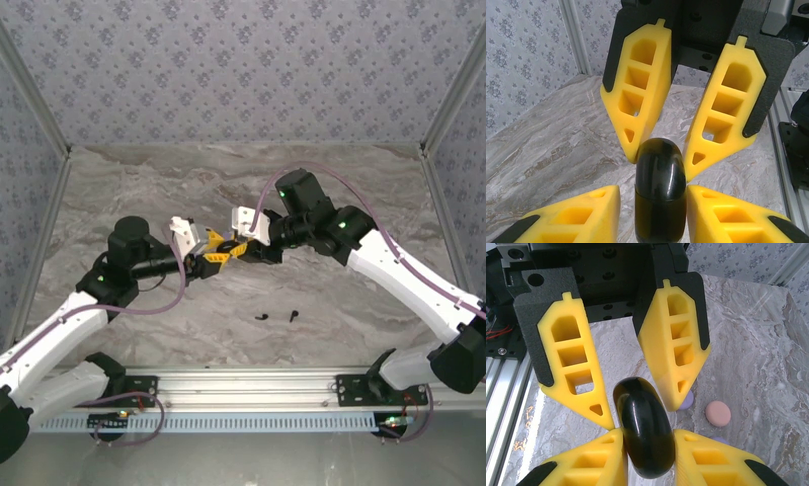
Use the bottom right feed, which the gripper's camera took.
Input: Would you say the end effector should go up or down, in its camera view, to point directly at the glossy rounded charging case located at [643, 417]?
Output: up
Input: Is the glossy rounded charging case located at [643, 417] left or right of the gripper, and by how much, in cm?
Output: left by 0.3
